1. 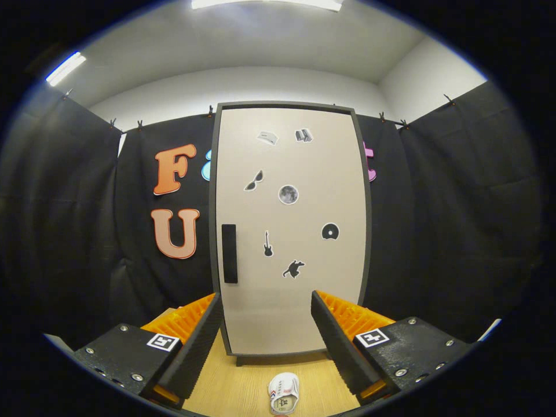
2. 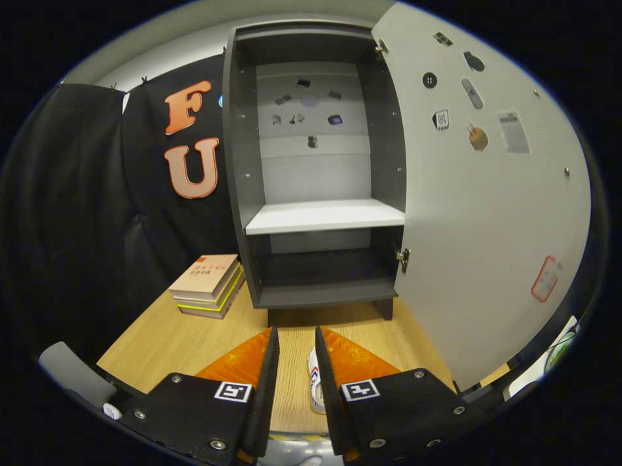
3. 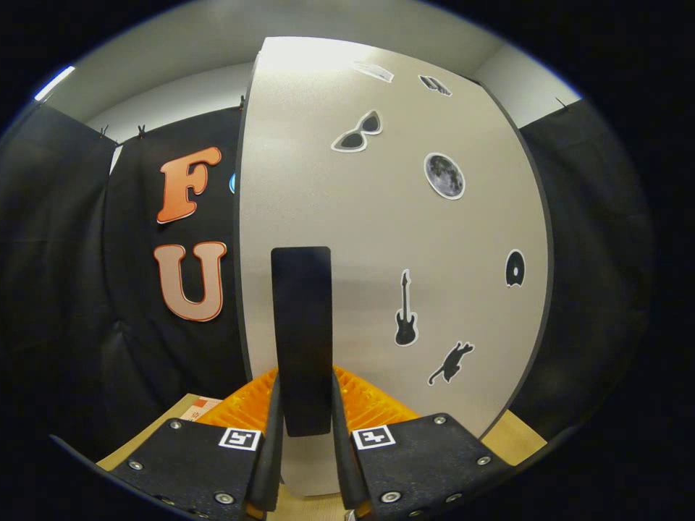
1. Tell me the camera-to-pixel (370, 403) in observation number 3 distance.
9.9 cm
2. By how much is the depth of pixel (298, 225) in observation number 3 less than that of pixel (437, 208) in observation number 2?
13.7 cm
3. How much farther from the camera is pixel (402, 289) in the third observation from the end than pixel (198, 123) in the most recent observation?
29.5 cm
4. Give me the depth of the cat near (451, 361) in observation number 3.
19.6 cm
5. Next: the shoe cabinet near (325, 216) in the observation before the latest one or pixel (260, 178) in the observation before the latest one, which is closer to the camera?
The shoe cabinet near (325, 216) in the observation before the latest one
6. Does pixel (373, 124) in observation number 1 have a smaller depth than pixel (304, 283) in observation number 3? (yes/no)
No
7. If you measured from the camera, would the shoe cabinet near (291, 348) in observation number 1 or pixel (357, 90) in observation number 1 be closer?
The shoe cabinet near (291, 348) in observation number 1
